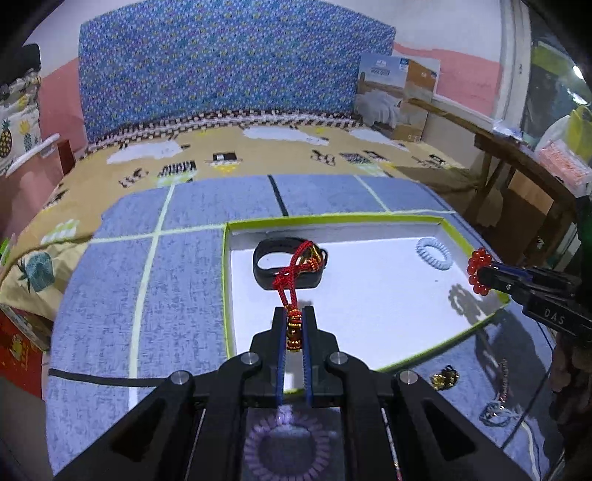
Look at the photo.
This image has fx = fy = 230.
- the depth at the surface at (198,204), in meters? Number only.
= 0.279
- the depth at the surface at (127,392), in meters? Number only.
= 0.106
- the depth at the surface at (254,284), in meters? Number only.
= 0.195
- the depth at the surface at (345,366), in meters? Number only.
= 0.069
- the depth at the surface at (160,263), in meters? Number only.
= 0.199
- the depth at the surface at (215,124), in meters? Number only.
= 0.908
